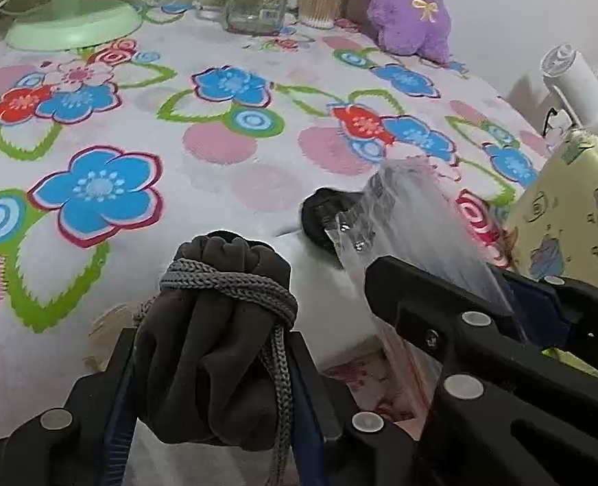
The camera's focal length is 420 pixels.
Is the surface at x=190, y=49 or is the surface at x=259, y=460 the farther one from the camera?
Between the surface at x=190, y=49 and the surface at x=259, y=460, the more distant from the lens is the surface at x=190, y=49.
What distance separates the surface at x=102, y=365 from the camera? Measure in cm.
The scene depth at the surface at x=102, y=365 is 15.9 centimetres.
What's the 3D distance the surface at x=190, y=49 to the surface at x=102, y=365? Measure in cm.
Taking depth into account, the surface at x=190, y=49 and the surface at x=102, y=365 are 36.5 centimetres apart.
Which object has the greater depth, the surface at x=522, y=189 or the surface at x=278, y=286?
Between the surface at x=522, y=189 and the surface at x=278, y=286, the one lying at greater depth is the surface at x=522, y=189.
What's the camera's distance to the surface at x=282, y=403? Measure in cm.
Measured from the camera, the surface at x=282, y=403 is 9.6 centimetres away.
